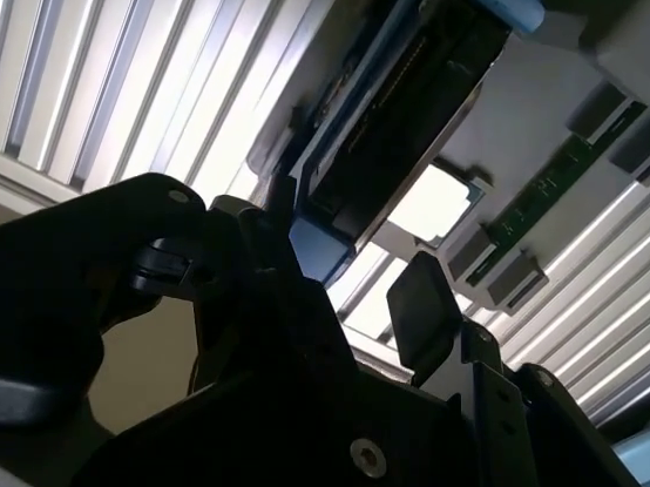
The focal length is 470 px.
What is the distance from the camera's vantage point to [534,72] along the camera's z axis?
0.815ft

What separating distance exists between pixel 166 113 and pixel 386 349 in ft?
0.747

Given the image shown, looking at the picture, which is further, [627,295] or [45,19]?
[627,295]

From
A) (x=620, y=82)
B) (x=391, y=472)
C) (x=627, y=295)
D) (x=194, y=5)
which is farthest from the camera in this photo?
(x=627, y=295)

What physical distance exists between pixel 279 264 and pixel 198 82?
197mm

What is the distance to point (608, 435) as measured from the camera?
0.405 m

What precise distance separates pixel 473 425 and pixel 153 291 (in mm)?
67

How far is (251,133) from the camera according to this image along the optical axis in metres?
0.276

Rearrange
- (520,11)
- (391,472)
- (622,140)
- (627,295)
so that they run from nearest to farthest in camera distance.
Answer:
(391,472), (520,11), (622,140), (627,295)

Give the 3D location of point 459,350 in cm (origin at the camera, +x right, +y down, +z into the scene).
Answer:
(3.2, 2.6, 11.1)

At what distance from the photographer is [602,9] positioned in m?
0.125

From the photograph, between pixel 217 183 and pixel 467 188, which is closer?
pixel 467 188

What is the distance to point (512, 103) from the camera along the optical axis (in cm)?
25.7

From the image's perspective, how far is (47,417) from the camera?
0.200 ft

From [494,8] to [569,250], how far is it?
0.839 feet

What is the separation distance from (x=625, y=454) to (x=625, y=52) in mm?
360

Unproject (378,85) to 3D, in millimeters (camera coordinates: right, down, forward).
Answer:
(14, -41, 120)

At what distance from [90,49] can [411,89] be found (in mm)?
216

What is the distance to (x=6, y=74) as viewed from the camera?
264 millimetres

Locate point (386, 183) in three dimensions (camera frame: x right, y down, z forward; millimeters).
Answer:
(17, -16, 126)

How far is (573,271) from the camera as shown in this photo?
1.052 ft

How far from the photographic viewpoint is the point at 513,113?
0.850ft

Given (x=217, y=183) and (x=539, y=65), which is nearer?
(x=539, y=65)
